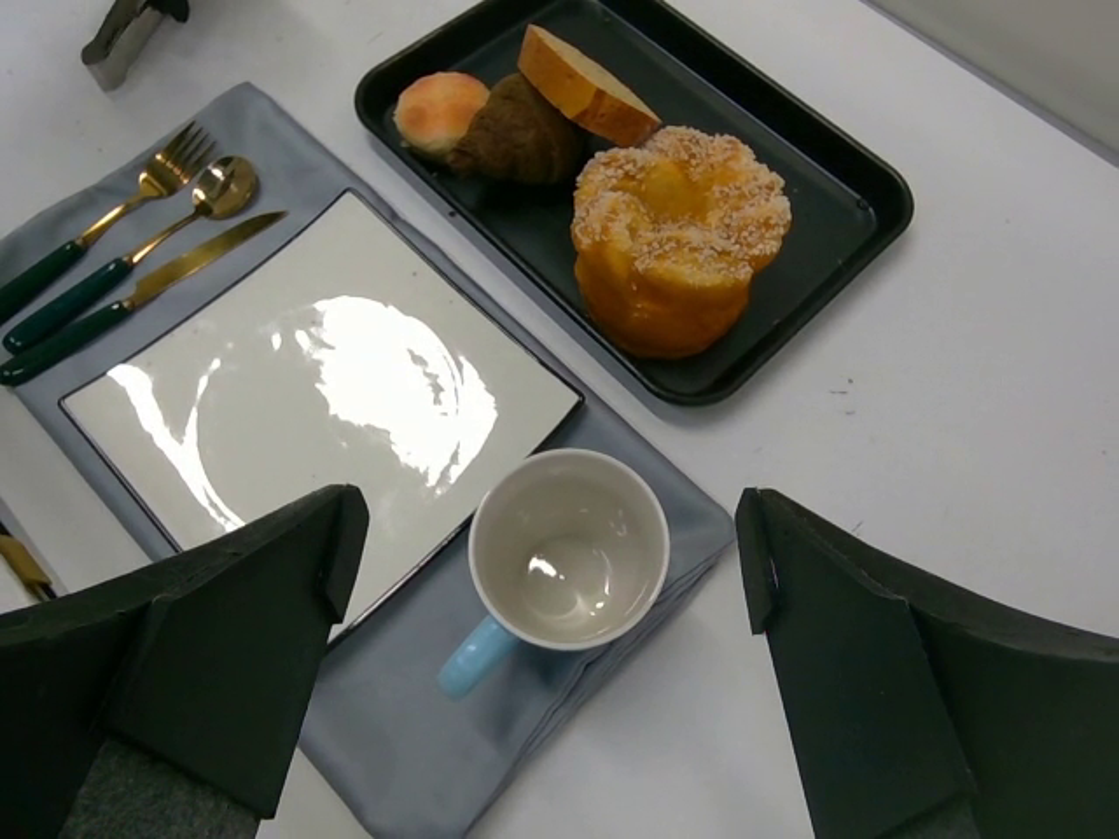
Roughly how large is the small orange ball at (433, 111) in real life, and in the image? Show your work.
Actual size ≈ 6.2 cm
Edges: (411, 146), (460, 73)
Size in pixels = √((460 − 411)² + (146 − 73)²) = 88 px
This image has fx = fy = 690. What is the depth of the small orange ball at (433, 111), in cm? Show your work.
Distance from the camera = focal length × actual size / size in pixels = 690 × 6.2 / 88 = 48.6 cm
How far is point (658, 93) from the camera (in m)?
0.512
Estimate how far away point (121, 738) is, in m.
0.078
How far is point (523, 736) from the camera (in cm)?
33.7
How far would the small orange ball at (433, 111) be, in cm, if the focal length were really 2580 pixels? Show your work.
Distance from the camera = focal length × actual size / size in pixels = 2580 × 6.2 / 88 = 181.8 cm
